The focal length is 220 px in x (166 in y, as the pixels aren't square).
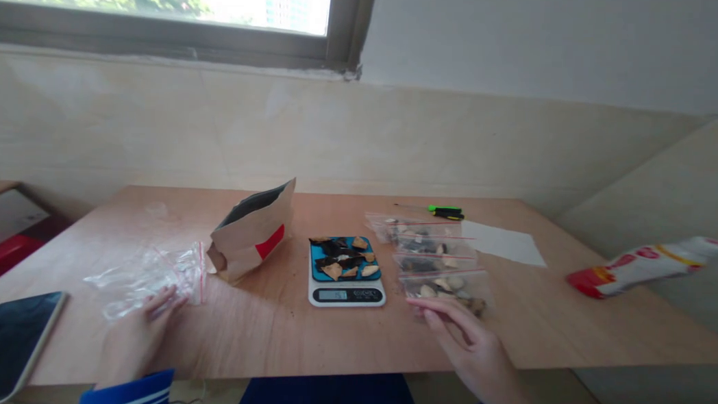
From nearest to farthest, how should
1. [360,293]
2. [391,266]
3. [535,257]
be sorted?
[360,293], [391,266], [535,257]

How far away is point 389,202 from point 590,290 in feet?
1.48

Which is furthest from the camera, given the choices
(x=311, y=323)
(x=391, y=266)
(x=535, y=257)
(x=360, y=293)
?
(x=535, y=257)

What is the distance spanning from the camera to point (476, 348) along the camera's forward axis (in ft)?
0.74

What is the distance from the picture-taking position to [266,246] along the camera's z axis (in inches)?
13.07

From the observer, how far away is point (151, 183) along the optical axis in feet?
1.75

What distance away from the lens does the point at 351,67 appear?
17.21 inches

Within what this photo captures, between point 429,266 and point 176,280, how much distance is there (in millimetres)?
459

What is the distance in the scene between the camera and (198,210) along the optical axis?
497mm

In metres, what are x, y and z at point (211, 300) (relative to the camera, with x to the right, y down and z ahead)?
(-0.243, 0.219, 0.322)

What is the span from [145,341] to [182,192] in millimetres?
500

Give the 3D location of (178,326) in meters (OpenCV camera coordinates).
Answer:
(-0.268, 0.248, 0.281)

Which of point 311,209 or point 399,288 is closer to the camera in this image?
point 399,288

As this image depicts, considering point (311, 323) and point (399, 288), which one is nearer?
point (311, 323)

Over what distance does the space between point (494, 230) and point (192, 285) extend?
71.0 cm

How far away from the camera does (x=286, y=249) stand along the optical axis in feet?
1.48

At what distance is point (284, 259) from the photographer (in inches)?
16.76

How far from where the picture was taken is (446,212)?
67.2 centimetres

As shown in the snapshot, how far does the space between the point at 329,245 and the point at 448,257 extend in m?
0.24

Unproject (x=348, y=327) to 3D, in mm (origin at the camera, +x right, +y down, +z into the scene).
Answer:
(-17, 263, 339)

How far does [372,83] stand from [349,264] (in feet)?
1.58

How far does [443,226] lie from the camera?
0.54m
